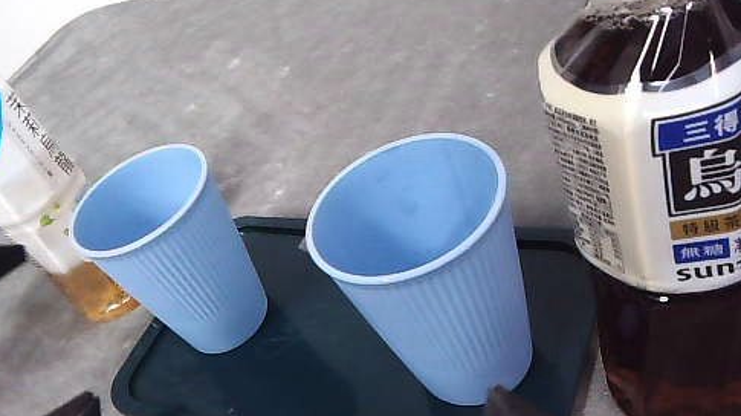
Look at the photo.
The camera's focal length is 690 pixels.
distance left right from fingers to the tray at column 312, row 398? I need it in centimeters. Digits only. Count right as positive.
+1.0
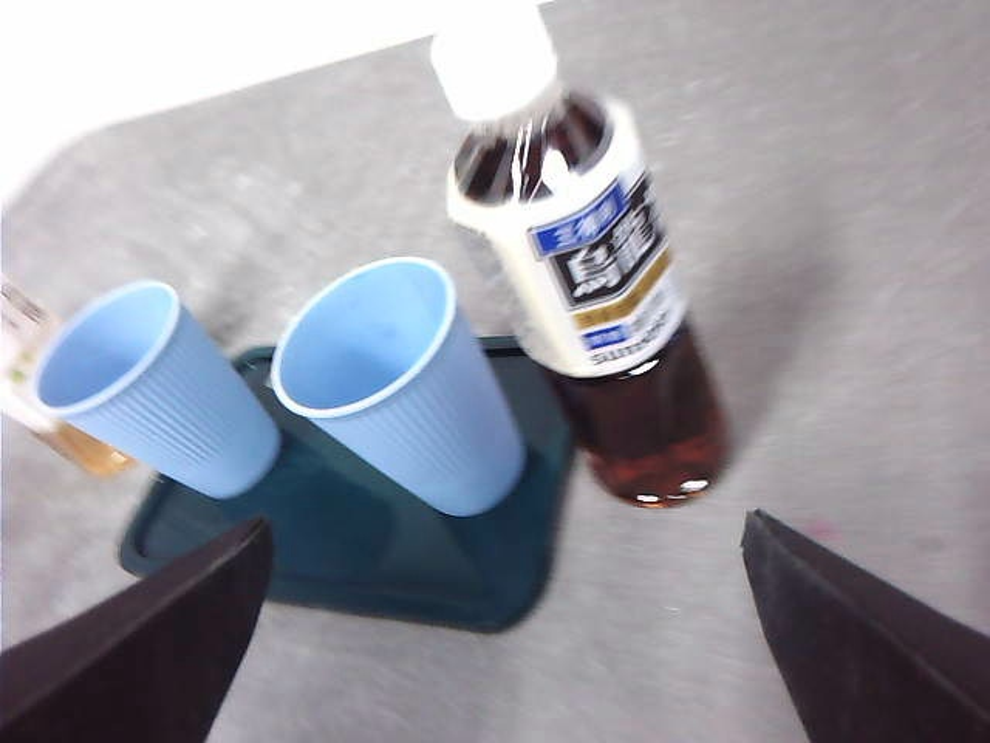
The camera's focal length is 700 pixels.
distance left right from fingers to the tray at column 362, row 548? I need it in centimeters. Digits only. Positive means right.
-7.1
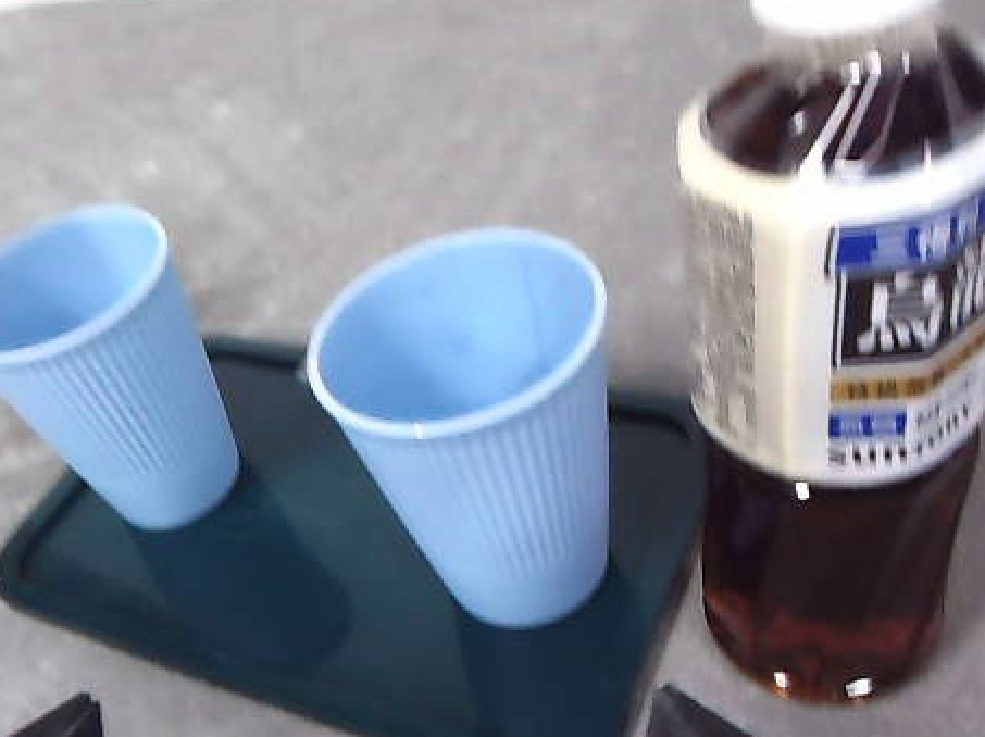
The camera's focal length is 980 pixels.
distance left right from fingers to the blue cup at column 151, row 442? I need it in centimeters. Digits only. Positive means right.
-8.1
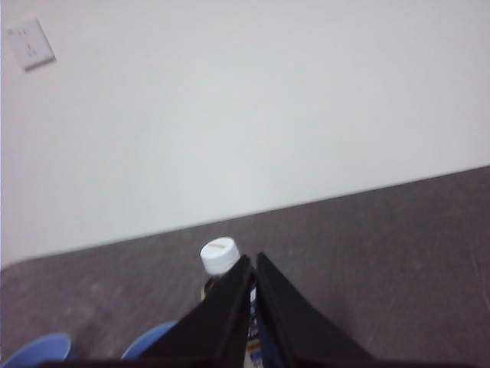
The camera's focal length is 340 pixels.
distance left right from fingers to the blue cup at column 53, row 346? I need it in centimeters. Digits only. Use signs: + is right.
-23.0
